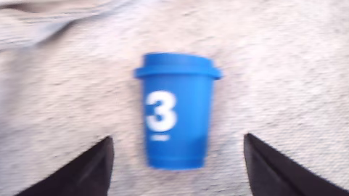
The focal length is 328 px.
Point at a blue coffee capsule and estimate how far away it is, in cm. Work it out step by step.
Position in the image: (175, 110)
Endpoints: (178, 54), (178, 169)
Size in pixels = 169 - 54 = 115 px
Physical size ≈ 4.6 cm
Depth = focal length × physical size / size in pixels = 328 × 4.6 / 115 = 13.1 cm
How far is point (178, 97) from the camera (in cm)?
13.0
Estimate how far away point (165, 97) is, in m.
0.131
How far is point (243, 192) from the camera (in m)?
0.141
